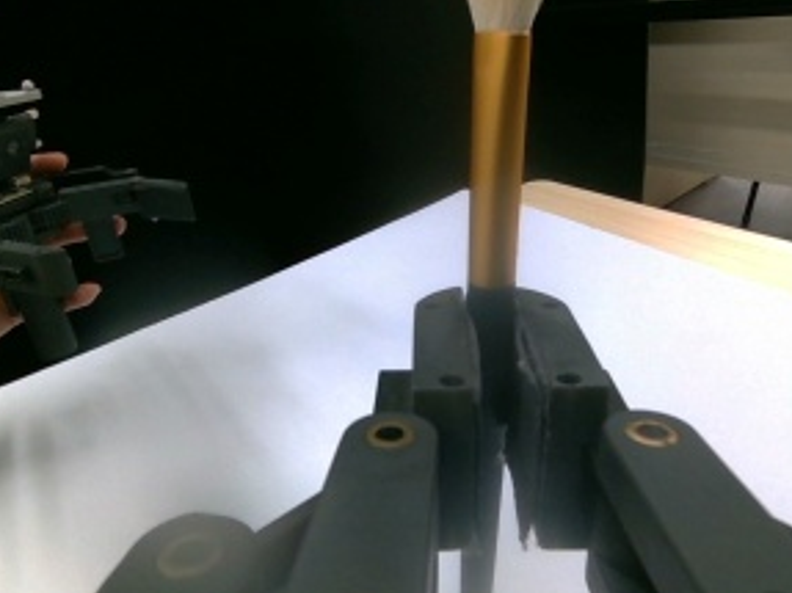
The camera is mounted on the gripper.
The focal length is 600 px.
In this image, the depth of the gold ferrule is roughly 7.1 centimetres.
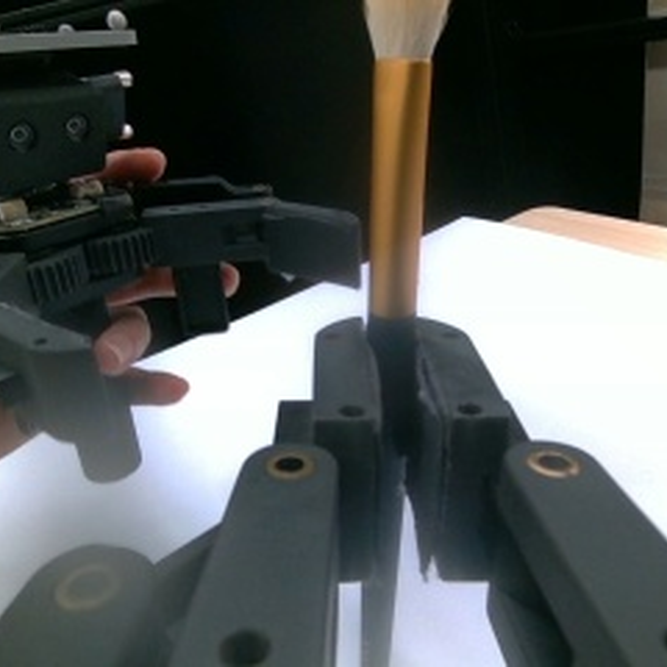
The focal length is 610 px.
In this image, the depth of the gold ferrule is roughly 7.1 centimetres.
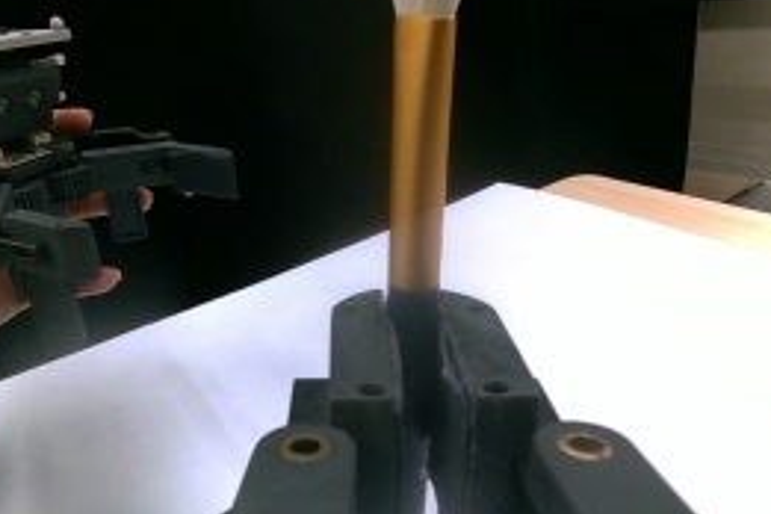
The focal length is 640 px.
In this image, the depth of the gold ferrule is roughly 7.2 centimetres.
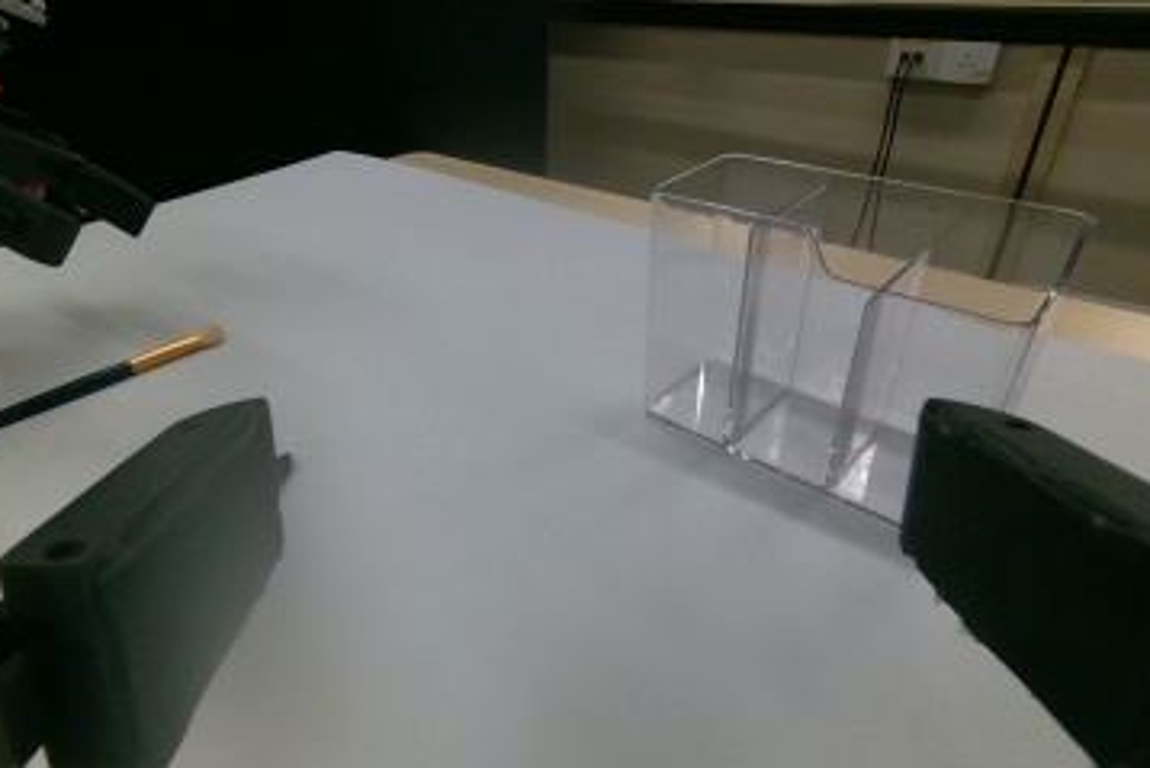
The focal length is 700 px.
In this image, the depth of the makeup brush is roughly 37.0 centimetres.
